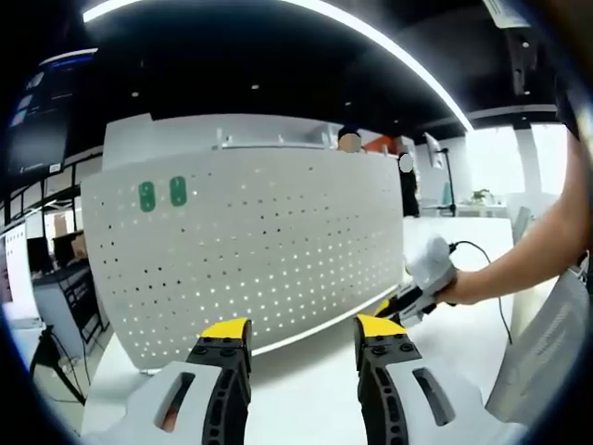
Would you say the surface at (427, 98) lies more than 140 centimeters from where the camera is?
Answer: Yes.
If you measured straight from the surface at (427, 98) to the surface at (149, 136) with a ruler, what would you get? Answer in a sentence.
Answer: The distance from the surface at (427, 98) to the surface at (149, 136) is 483.5 centimeters.
What's the depth of the surface at (149, 136) in this frame? Answer in a sentence.
Answer: The distance from the camera to the surface at (149, 136) is 196.7 centimeters.
Report the depth value at the surface at (435, 291). Answer in a sentence.
Answer: Relative to the camera, the surface at (435, 291) sits at a depth of 23.0 centimeters.
Tell which is farther away: the surface at (435, 107) or the surface at (144, 187). Answer in a sentence.
Answer: Seen from the camera, of the surface at (435, 107) and the surface at (144, 187) the further one is the surface at (435, 107).
How far would I have to move to get from the surface at (435, 107) to the surface at (183, 202) in a straight line? Answer in a sentence.
Answer: The surface at (183, 202) lies at a distance from the surface at (435, 107) of about 475.7 centimeters.
is the surface at (377, 235) further away than 90 centimeters from cam
Answer: No.
